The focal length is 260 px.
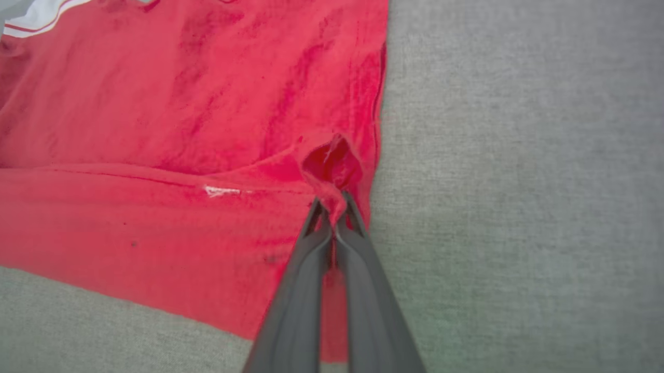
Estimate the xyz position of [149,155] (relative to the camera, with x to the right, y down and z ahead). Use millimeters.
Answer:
(-116, -18, 159)

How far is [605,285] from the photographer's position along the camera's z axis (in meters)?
0.101

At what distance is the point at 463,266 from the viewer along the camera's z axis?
113 mm

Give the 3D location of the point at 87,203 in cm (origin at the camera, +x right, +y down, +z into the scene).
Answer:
(-15.5, 1.3, 15.6)

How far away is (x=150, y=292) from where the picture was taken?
0.141 m

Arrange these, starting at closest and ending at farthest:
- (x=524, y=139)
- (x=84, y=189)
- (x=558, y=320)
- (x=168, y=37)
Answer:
(x=558, y=320) < (x=524, y=139) < (x=84, y=189) < (x=168, y=37)

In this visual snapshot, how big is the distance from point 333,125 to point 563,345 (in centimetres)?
14.4

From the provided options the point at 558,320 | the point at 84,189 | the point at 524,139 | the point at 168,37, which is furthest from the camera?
the point at 168,37

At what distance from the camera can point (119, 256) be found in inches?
5.75

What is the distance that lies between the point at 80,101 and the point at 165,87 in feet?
0.291

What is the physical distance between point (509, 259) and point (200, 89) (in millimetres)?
200

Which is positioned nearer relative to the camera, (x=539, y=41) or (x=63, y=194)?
(x=539, y=41)

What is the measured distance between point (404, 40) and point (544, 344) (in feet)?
0.555

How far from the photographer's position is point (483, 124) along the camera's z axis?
0.421 ft

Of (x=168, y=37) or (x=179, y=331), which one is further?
(x=168, y=37)

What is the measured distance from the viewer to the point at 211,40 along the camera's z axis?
0.178 m

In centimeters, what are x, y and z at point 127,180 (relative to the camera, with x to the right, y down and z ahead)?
(-12.6, -0.2, 15.3)

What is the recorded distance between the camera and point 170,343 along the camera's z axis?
5.22 inches

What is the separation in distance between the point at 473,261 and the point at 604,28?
156 mm

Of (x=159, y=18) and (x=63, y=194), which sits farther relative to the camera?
(x=159, y=18)

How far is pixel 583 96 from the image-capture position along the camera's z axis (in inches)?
4.87

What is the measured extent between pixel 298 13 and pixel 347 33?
0.131 ft

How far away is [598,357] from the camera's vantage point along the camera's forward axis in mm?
95
